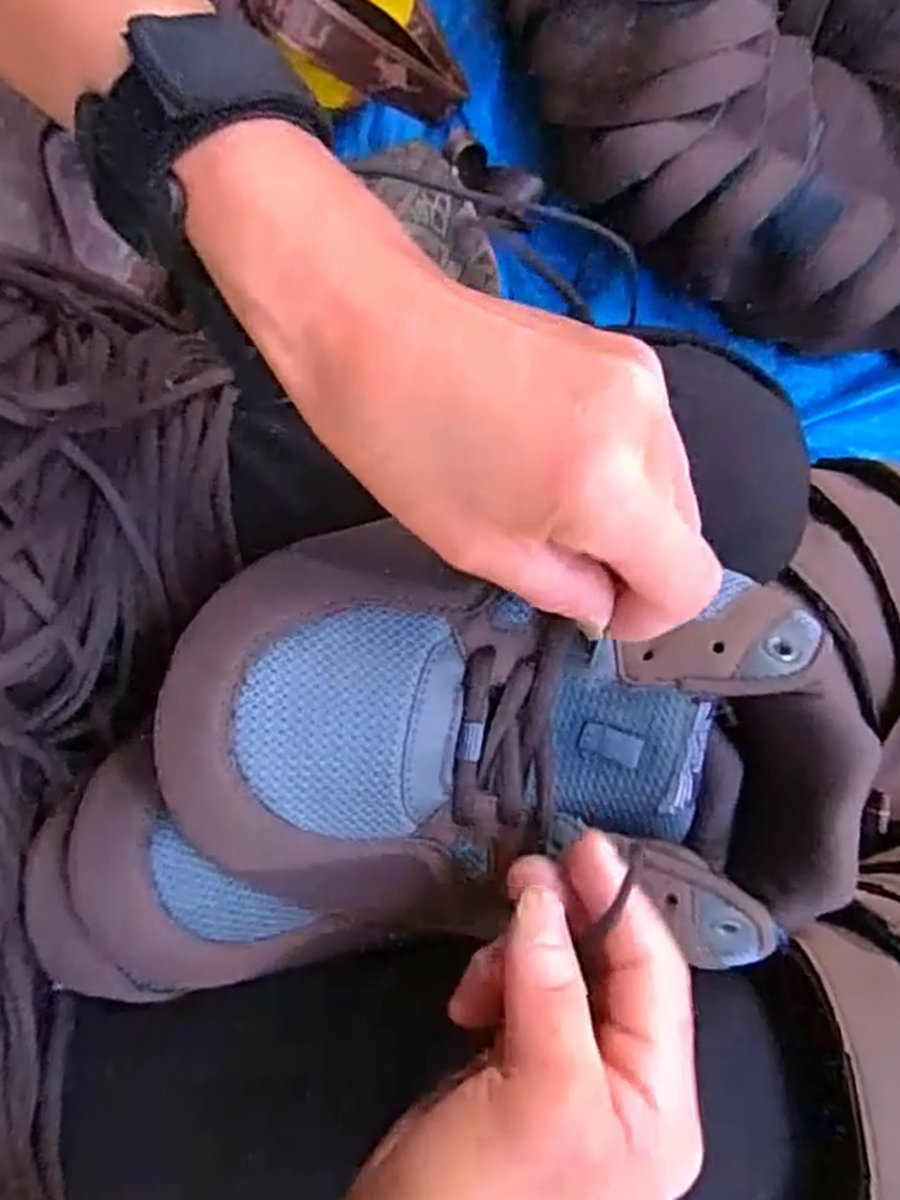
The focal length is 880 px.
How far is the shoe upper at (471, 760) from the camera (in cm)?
25.4
